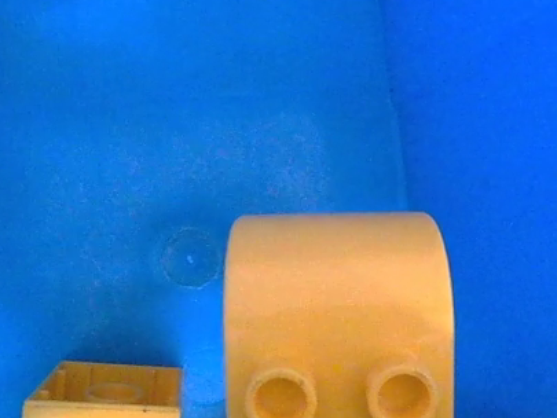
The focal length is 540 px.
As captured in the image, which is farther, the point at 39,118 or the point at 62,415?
the point at 39,118

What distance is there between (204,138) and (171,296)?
4.4 cm

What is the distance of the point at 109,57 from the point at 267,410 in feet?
0.359

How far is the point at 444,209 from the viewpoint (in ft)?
0.439

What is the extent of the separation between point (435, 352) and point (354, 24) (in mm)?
112

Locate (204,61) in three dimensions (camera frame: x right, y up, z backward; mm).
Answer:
(-20, 39, -151)

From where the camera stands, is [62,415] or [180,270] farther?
[180,270]

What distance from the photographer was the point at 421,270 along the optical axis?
0.237ft

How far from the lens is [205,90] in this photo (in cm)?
15.1

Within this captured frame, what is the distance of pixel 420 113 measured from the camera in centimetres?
14.2

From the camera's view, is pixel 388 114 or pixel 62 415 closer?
pixel 62 415

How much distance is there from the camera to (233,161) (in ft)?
0.495

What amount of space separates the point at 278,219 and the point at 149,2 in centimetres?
9.2

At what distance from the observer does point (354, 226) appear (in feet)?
0.258

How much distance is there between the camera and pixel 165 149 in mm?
148

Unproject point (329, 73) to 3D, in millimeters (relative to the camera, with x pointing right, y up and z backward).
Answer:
(15, 38, -155)

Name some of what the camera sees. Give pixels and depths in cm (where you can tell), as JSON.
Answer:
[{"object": "blue bin", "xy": [542, 131]}, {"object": "yellow lego", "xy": [339, 337], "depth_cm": 7.1}]

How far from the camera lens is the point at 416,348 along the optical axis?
0.071m
